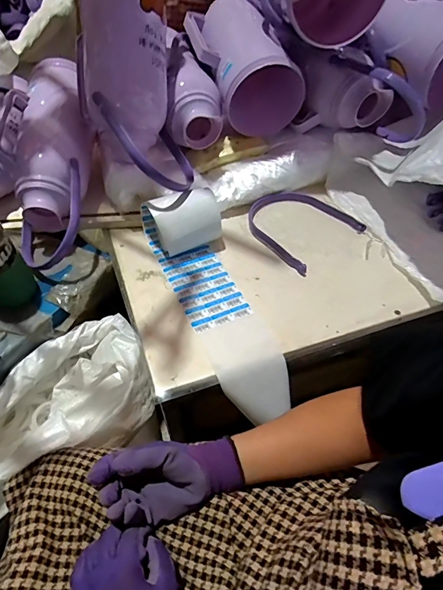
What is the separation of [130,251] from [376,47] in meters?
0.740

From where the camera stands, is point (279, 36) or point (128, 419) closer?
point (128, 419)

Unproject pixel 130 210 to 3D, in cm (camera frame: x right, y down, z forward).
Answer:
(-18.5, -17.1, 72.7)

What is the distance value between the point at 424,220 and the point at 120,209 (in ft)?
2.116

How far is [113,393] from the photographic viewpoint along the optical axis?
57.8 cm

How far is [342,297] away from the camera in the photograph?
2.187 feet

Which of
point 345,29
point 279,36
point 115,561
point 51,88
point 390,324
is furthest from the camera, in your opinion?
point 345,29

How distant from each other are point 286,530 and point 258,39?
34.25 inches

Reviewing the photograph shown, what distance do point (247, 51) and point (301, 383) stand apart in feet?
2.546

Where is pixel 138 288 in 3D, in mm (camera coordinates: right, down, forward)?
(-151, -12, 650)

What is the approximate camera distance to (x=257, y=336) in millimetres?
599

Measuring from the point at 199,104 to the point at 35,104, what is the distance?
1.072 feet

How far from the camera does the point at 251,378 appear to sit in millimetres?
564

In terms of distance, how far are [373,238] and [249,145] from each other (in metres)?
0.328

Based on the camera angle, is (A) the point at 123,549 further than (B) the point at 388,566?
Yes

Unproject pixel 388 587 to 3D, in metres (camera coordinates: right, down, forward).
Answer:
(0.102, 0.181, 0.239)

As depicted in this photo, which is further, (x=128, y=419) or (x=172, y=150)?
(x=172, y=150)

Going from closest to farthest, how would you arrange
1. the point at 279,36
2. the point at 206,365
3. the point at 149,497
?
the point at 149,497 < the point at 206,365 < the point at 279,36

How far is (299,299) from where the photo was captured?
660 millimetres

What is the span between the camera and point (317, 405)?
486mm

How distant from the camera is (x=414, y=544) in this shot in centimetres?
23.5

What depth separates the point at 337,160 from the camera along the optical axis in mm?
852

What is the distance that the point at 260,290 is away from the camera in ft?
2.181
